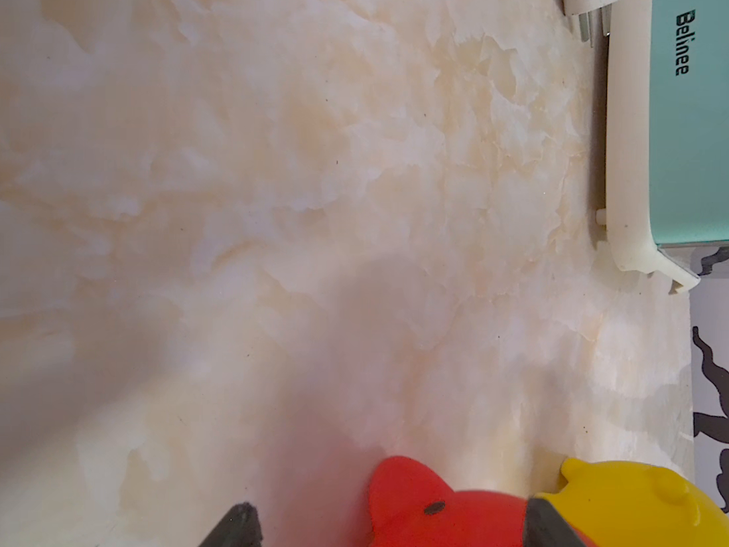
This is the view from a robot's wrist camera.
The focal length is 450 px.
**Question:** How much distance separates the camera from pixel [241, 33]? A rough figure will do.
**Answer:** The depth is 14 cm.

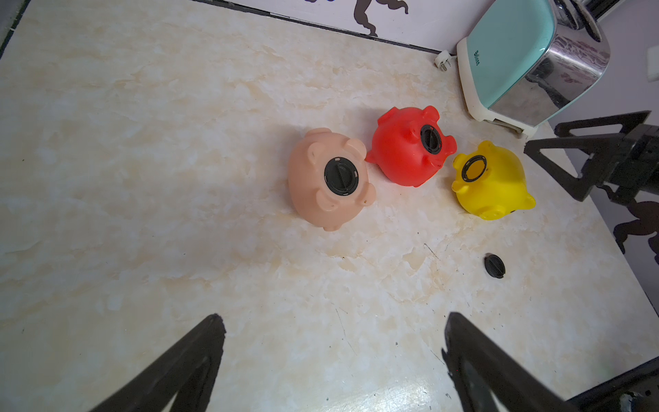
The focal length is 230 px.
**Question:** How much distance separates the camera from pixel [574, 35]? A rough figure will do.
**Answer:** The depth is 42 cm.

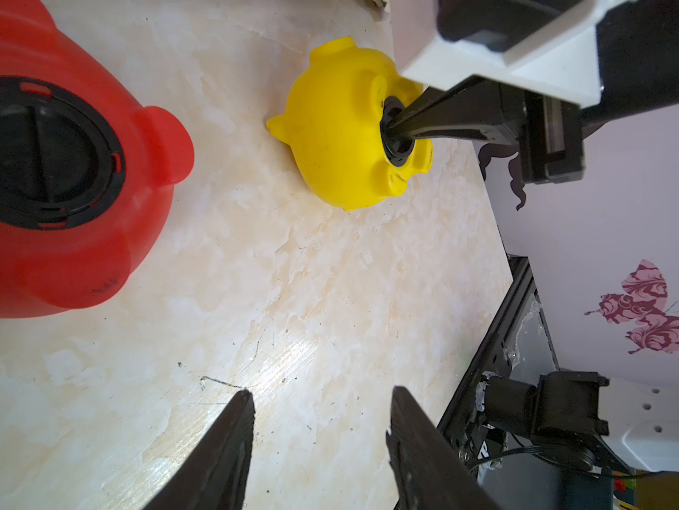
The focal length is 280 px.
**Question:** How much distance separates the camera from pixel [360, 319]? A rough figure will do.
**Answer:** The depth is 30 cm.

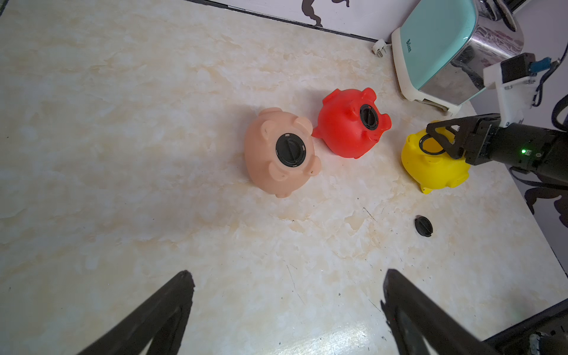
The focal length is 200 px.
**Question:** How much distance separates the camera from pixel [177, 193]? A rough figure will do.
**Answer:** The depth is 29 cm.

